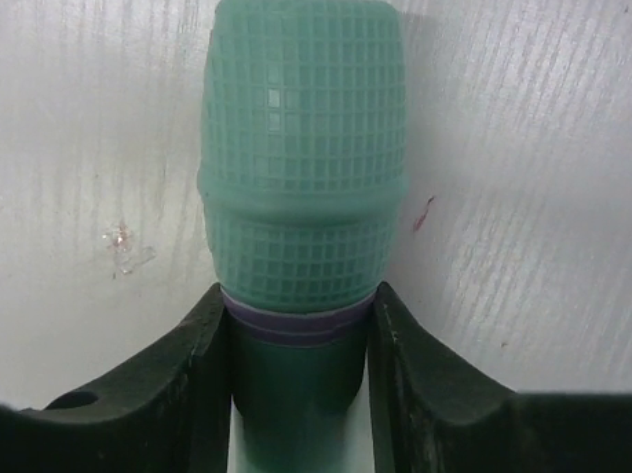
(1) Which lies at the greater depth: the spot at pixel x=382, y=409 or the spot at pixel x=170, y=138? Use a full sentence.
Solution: Of the pair the spot at pixel x=382, y=409 and the spot at pixel x=170, y=138, the one farther out is the spot at pixel x=170, y=138.
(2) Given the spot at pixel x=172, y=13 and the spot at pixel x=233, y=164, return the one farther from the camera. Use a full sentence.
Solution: Measured from the camera, the farther of the spot at pixel x=172, y=13 and the spot at pixel x=233, y=164 is the spot at pixel x=172, y=13.
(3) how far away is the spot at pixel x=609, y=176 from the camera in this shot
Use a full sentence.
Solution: By my estimate, the spot at pixel x=609, y=176 is 13.3 cm from the camera.
